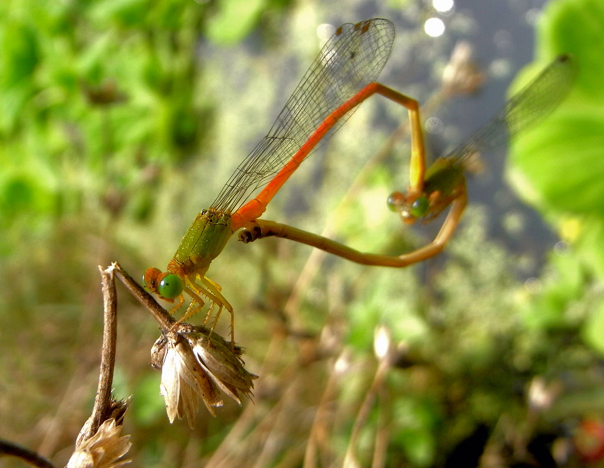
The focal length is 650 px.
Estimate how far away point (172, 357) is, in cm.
5.0
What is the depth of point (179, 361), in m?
0.050
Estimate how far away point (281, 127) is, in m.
0.070
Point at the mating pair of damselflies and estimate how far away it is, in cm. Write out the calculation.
Position in the image: (309, 127)
Opposite edges: (144, 275), (570, 58)
Span in the image = sqrt((570 - 144)^2 + (275 - 58)^2) = 478 px
Actual span ≈ 5.0 cm
Distance from the camera = focal length * actual span / span in the image = 650 * 5.0 / 478 = 6.8 cm
